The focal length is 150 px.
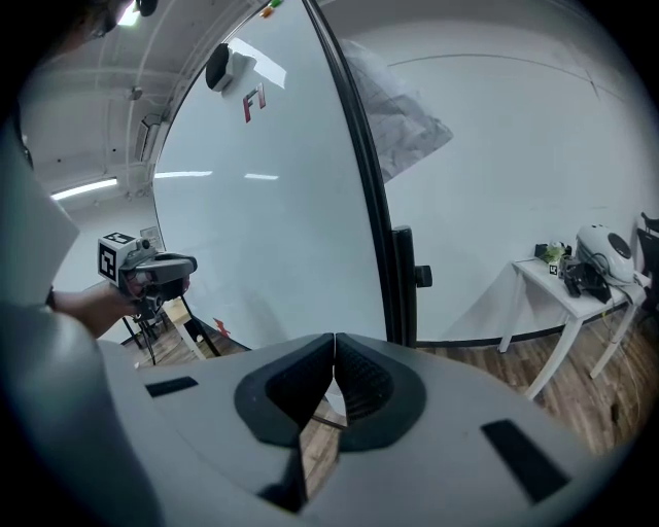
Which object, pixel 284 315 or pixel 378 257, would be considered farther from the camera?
pixel 284 315

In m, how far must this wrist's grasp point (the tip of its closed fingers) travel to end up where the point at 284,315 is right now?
0.214

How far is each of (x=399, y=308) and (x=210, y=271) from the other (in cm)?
49.5

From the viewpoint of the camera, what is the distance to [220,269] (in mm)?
356

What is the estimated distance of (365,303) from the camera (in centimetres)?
20.6

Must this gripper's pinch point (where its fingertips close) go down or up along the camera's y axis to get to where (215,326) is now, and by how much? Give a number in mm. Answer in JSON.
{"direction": "down", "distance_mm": 246}

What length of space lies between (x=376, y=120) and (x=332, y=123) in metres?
0.055

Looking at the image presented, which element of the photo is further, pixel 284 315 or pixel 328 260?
pixel 284 315

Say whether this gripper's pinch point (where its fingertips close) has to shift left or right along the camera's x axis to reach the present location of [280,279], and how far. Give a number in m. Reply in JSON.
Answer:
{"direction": "left", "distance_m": 0.083}

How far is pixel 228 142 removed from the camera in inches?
8.48

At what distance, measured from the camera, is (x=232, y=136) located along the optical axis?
20.7 cm

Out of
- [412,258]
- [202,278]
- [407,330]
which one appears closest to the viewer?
[412,258]

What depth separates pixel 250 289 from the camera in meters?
0.319

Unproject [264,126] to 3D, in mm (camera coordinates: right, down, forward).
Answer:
(-101, -201, 178)

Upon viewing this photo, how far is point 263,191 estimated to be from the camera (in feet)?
0.720

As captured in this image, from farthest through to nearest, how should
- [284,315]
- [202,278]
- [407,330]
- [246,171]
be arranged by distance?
[202,278], [284,315], [246,171], [407,330]

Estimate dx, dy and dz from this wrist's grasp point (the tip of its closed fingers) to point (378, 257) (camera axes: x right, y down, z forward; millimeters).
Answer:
(60, -56, 66)

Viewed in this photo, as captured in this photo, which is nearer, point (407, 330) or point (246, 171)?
point (407, 330)

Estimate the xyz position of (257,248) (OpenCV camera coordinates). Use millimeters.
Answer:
(-134, -21, 265)

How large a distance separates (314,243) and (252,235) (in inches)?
5.15

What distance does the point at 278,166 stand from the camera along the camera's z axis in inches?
7.60

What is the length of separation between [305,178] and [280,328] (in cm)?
30.0

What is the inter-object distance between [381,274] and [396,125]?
18.1 cm

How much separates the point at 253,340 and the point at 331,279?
37.3cm

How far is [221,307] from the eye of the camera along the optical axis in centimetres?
44.3

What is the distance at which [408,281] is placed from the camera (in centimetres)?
15.4

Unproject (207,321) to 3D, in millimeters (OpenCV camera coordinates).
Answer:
(-619, 306, 622)
